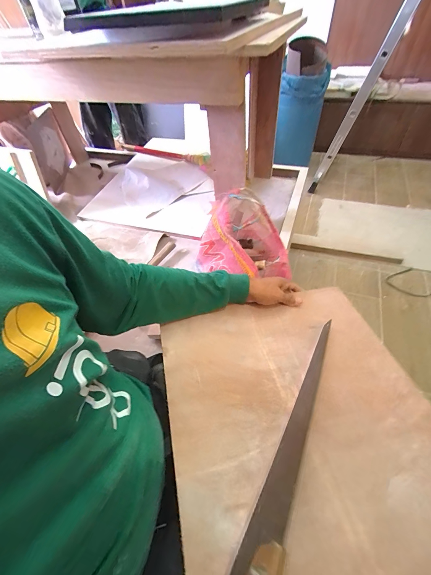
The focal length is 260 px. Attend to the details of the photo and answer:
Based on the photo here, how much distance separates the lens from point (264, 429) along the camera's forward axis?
1.361 ft

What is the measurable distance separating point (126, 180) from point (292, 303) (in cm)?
103.5

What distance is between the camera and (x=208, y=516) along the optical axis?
1.107 ft

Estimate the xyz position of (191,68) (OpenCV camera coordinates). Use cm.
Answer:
(-5.8, -52.0, 61.2)

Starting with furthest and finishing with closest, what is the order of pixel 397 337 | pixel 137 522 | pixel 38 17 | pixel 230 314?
pixel 397 337 → pixel 38 17 → pixel 230 314 → pixel 137 522

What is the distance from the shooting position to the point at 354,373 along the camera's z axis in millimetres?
489

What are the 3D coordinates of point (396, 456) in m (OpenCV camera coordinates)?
(0.279, 0.260, 0.397)

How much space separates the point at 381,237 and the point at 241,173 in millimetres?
1118

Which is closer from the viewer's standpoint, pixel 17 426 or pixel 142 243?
pixel 17 426

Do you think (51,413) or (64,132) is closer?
(51,413)

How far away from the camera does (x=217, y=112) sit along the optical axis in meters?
0.665

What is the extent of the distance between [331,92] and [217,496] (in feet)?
8.992

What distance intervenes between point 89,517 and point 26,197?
31.3 centimetres

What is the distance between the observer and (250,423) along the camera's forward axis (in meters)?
0.421

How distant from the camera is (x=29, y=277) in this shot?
0.773 feet

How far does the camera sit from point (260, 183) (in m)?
1.310

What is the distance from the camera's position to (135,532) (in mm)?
298

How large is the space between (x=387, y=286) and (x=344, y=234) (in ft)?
1.348

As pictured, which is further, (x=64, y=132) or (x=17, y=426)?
(x=64, y=132)

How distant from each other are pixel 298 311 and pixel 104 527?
48.6 cm

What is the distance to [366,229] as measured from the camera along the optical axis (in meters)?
1.568

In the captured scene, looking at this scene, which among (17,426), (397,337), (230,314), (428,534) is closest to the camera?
(17,426)

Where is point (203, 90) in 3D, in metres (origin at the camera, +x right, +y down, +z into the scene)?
(-0.029, -0.467, 0.611)
